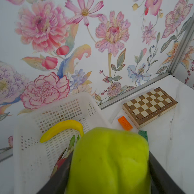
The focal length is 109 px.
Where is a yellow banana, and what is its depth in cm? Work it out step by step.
Position in the image: (60, 129)
Endpoints: (44, 133), (82, 126)
Span in pixels = √((82 - 44)² + (133 - 126)²) = 39 px
Real span ≈ 13.9 cm
Depth = focal length · real span / span in pixels = 109 · 13.9 / 39 = 38.8 cm
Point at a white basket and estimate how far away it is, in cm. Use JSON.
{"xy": [58, 109], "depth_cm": 41.8}
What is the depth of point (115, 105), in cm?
54.4
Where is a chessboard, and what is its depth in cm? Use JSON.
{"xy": [150, 104], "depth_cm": 51.3}
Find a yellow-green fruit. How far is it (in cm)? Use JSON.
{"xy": [108, 159], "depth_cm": 6.8}
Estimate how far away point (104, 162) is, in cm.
6.6
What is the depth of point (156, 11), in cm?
43.4
